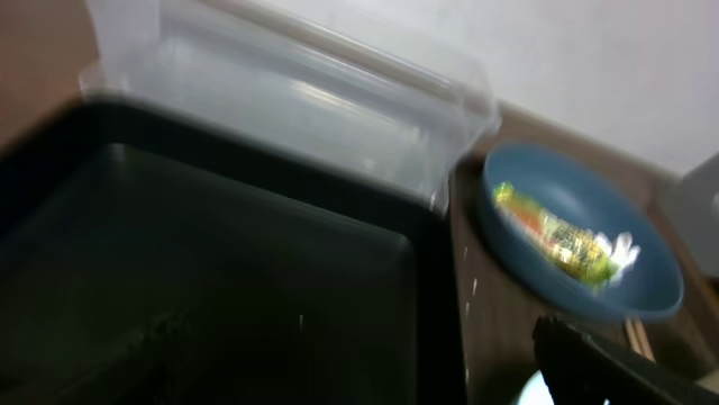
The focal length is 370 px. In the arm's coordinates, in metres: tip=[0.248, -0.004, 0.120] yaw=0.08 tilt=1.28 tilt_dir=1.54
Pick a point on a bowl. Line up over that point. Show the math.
Bowl: at (543, 173)
Where the gripper would land: below the image
Error right in the image ≈ 0.251 m
Error up in the image ≈ 0.275 m
Image right, in the arm's axes = (cos(yaw), sin(yaw)) = (cos(0.08), sin(0.08)) = (0.997, 0.080)
Image up, in the arm's axes = (-sin(yaw), cos(yaw)) = (-0.080, 0.997)
Move = error right · image right + error up · image up = 0.251 · (0.997, 0.080) + 0.275 · (-0.080, 0.997) = (0.228, 0.294) m
New position = tip + move = (0.248, -0.004) + (0.228, 0.294) = (0.476, 0.290) m
Distance to move = √(0.228² + 0.294²) = 0.372 m
Lined up before moving (within 0.02 m)? 0.372 ≥ 0.02, so no
